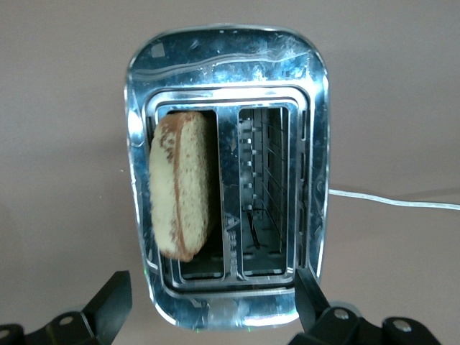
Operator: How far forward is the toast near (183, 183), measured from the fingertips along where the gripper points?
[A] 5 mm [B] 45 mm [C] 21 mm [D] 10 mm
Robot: C
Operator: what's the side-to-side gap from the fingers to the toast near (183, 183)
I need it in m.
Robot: 0.020 m to the left
